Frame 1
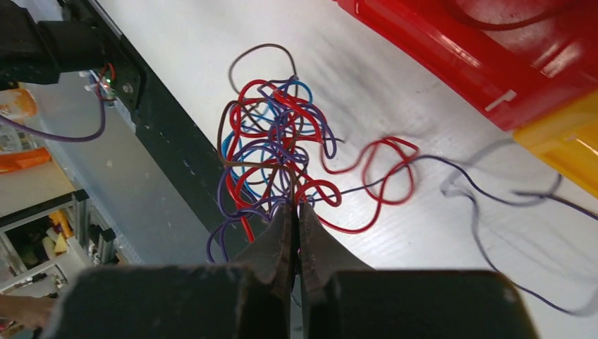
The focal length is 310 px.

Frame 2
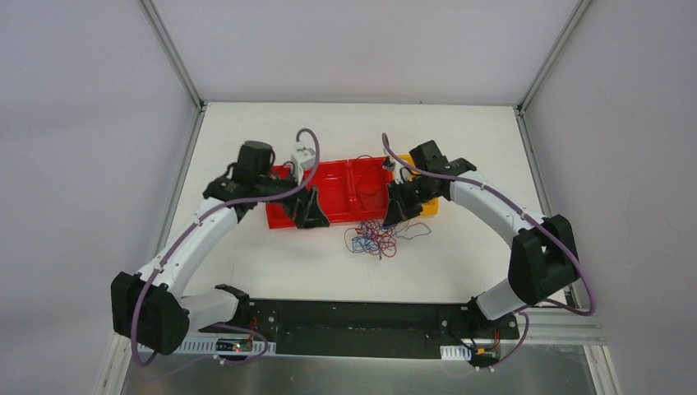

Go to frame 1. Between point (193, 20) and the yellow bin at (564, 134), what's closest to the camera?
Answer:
The yellow bin at (564, 134) is closer.
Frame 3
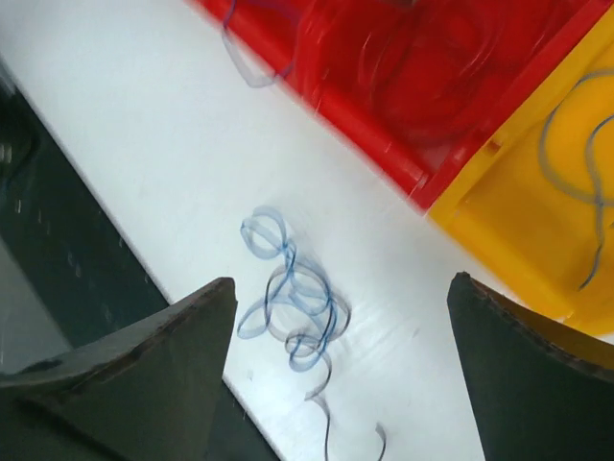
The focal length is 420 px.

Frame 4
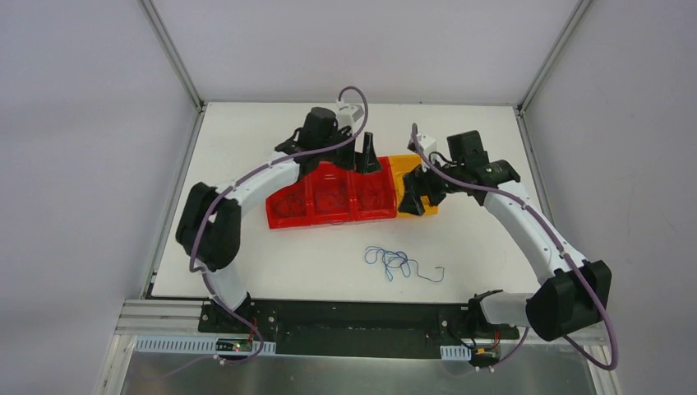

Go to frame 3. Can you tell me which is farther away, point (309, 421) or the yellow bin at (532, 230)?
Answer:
Point (309, 421), I'd say.
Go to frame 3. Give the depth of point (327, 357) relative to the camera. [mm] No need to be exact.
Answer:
About 342 millimetres.
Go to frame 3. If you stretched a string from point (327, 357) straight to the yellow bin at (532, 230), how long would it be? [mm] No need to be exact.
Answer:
About 188 millimetres.
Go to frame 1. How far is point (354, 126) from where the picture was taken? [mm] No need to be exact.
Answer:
Looks like 240 millimetres.
